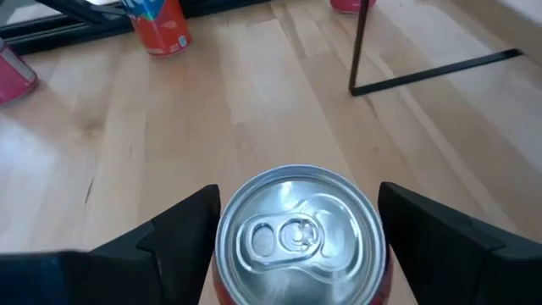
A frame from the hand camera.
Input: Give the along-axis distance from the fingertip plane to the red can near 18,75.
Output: Approximately 258 mm.
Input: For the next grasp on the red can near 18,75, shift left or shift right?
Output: Left.
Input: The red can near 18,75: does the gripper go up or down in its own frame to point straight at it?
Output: Up.
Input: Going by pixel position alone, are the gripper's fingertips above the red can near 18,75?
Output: No.
